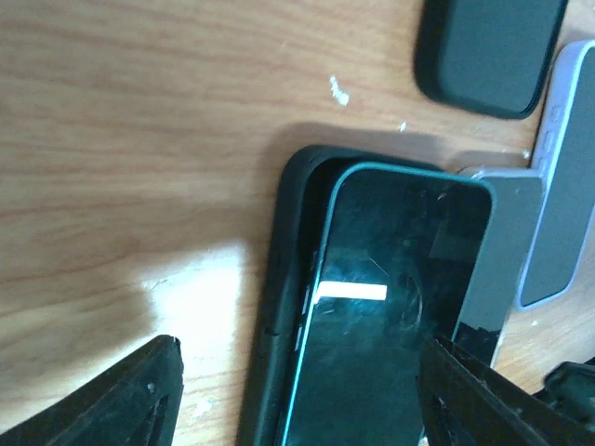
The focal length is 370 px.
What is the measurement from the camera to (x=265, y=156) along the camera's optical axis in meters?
0.11

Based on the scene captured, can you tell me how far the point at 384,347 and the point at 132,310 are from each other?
91 millimetres

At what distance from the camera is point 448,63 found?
12.6 centimetres

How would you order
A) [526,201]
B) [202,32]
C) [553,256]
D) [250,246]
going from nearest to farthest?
[202,32]
[250,246]
[526,201]
[553,256]

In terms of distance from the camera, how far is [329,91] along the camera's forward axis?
11.5 cm

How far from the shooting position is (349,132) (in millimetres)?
124

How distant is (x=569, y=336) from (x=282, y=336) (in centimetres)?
33.6

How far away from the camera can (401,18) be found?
0.12 meters

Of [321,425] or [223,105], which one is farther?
[321,425]

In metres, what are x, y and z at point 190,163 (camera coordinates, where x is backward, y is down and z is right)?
(-0.097, -0.016, -0.028)

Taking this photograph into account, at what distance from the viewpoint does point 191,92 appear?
0.09m

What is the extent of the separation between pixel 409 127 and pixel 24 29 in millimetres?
119

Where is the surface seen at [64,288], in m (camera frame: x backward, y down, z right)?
(-0.089, 0.016, -0.057)

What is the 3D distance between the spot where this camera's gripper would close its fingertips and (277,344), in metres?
0.02

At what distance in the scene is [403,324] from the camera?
5.48 inches

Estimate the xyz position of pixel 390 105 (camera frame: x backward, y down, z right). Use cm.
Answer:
(-13.1, -4.3, 3.5)

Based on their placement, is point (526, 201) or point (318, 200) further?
point (526, 201)

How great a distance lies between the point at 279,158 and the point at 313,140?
1.4cm

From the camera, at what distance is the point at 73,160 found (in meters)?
0.08

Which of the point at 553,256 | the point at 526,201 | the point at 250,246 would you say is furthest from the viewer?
the point at 553,256

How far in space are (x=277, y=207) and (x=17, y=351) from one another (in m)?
0.08

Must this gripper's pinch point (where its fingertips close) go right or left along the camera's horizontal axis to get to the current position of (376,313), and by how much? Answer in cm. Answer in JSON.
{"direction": "right", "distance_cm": 2.8}

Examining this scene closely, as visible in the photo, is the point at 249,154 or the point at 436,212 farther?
the point at 436,212

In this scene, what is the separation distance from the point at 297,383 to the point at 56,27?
0.12 meters

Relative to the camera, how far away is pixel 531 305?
0.729 feet

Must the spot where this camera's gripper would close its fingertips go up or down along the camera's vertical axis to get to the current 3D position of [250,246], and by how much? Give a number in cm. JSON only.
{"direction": "up", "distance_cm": 2.8}

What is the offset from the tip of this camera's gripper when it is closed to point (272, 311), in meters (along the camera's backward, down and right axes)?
(-0.022, -0.007, -0.008)
